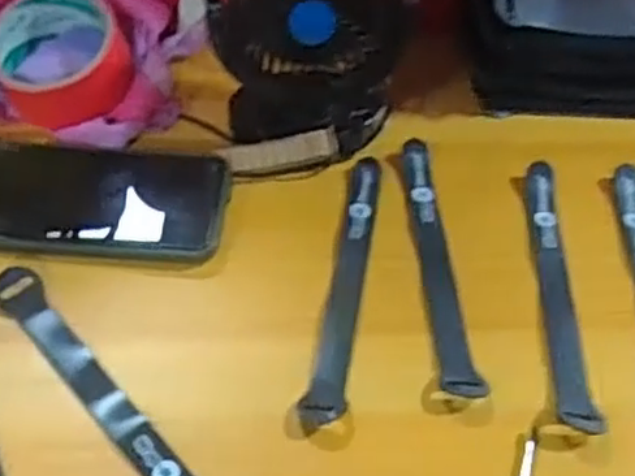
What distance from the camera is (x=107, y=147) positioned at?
1.932 feet

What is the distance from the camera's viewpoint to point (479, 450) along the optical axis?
17.82 inches

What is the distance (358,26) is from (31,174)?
1.286 ft

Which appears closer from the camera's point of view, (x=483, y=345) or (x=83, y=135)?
(x=483, y=345)

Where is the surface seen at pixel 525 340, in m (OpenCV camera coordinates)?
(0.120, 0.059, 0.498)

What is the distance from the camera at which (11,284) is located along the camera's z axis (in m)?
0.507

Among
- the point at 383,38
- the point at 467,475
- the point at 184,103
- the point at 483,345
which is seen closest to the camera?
the point at 467,475

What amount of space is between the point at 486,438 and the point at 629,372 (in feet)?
0.307

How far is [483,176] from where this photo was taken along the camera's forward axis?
1.901ft

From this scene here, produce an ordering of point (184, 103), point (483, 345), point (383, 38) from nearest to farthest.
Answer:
point (483, 345) < point (383, 38) < point (184, 103)

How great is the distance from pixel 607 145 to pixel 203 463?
349 millimetres

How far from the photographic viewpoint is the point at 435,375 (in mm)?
479

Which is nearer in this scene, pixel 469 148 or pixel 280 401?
pixel 280 401

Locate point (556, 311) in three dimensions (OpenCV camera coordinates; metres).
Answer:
(0.141, 0.043, 0.510)

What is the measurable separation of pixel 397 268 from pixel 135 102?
21.9 centimetres

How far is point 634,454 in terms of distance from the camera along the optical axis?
0.449 m

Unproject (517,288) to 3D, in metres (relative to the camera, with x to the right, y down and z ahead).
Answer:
(0.121, 0.030, 0.523)

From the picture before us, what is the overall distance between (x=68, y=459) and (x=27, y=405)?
0.041 metres

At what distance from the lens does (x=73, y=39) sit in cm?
62.0

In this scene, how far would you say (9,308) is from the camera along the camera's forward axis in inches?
19.90

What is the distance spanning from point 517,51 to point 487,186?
0.325ft

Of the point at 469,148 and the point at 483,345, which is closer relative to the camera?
the point at 483,345

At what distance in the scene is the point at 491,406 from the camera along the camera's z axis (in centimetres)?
46.9
